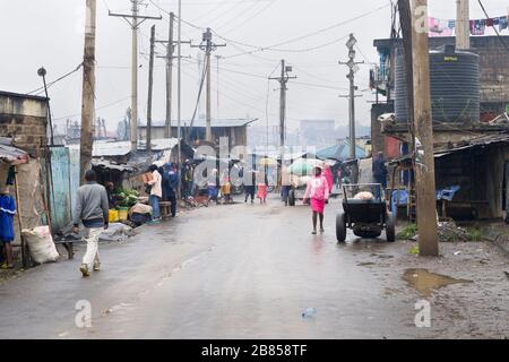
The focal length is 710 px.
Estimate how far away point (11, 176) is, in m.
13.914
